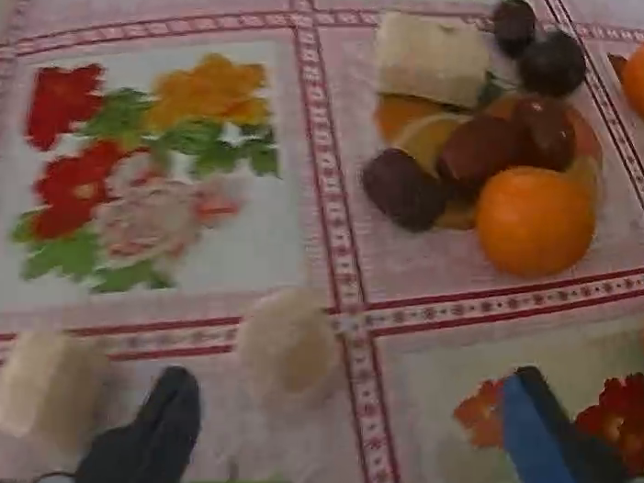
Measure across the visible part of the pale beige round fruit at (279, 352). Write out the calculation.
Actual size: about 2.4 cm
Opposite edges: (240, 370), (333, 329)
Size in pixels = sqrt((333 - 240)^2 + (370 - 329)^2) = 102 px
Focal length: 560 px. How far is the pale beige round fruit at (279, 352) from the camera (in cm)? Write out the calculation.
Distance from the camera = focal length * actual size / size in pixels = 560 * 2.4 / 102 = 13.2 cm
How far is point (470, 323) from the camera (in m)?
0.162
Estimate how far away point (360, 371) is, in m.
0.151
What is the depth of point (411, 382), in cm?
15.1
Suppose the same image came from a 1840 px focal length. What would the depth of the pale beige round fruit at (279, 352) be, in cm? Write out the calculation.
Distance from the camera = focal length * actual size / size in pixels = 1840 * 2.4 / 102 = 43.3 cm
